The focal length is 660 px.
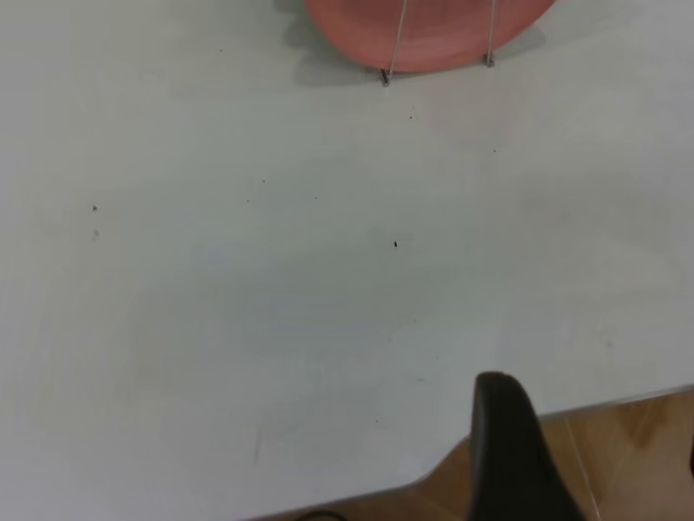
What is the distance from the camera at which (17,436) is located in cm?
36.4

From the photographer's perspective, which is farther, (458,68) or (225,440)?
(458,68)

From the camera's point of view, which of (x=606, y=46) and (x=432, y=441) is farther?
(x=606, y=46)

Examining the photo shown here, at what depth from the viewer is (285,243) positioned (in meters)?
0.41

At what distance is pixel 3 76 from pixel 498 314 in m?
0.40

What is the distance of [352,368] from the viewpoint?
37.1cm

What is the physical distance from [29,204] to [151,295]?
11.4cm

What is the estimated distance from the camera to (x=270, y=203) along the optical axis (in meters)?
0.43

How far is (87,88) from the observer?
48.4 cm

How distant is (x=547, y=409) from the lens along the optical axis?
0.35m

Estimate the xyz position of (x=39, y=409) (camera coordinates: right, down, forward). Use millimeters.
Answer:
(-175, 78, 371)

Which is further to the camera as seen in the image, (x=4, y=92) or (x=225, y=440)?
(x=4, y=92)

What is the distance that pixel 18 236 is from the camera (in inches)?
16.86

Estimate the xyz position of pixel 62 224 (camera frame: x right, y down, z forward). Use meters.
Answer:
(-0.188, -0.029, 0.431)

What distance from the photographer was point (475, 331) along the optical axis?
14.83 inches

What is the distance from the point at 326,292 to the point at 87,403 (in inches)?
5.77

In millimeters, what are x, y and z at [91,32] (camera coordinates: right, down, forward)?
(-200, -180, 510)

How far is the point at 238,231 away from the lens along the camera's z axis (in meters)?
0.42

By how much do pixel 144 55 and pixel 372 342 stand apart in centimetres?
28.6

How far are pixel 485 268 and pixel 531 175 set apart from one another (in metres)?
0.08

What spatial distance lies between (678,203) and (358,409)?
0.762ft
